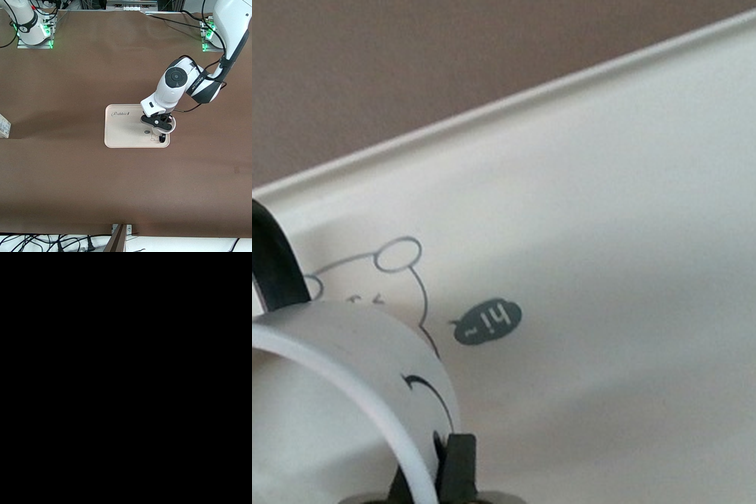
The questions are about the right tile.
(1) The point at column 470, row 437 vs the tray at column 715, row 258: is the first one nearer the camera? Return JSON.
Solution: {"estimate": true}
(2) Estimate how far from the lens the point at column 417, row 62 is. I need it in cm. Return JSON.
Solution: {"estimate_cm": 23.4}
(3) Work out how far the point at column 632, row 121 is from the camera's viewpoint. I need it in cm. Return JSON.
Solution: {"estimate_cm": 24.4}
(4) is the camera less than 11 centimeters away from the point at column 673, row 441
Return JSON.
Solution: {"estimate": false}
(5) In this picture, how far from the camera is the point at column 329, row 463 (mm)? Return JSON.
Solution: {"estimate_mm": 175}
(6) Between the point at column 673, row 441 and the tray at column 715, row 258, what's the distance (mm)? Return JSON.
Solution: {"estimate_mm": 79}
